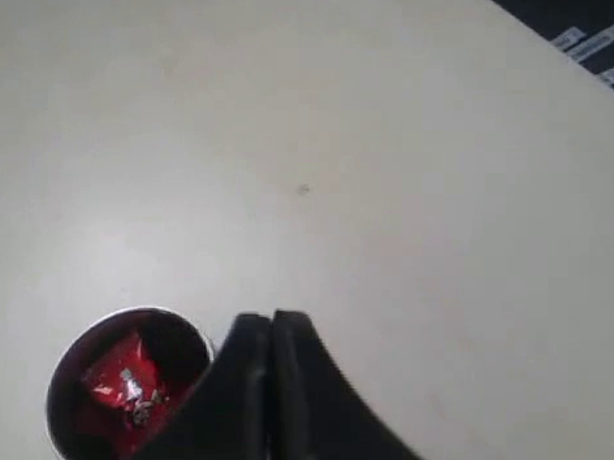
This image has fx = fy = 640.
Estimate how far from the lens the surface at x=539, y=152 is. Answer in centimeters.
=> ~37.8 centimeters
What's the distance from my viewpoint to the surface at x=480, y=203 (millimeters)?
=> ~364 millimeters
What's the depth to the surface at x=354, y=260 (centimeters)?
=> ~35.2 centimeters
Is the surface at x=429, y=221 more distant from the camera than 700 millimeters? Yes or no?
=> No
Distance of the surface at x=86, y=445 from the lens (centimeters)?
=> ~25.0 centimeters
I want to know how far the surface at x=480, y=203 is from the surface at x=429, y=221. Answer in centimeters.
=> ~3.0 centimeters
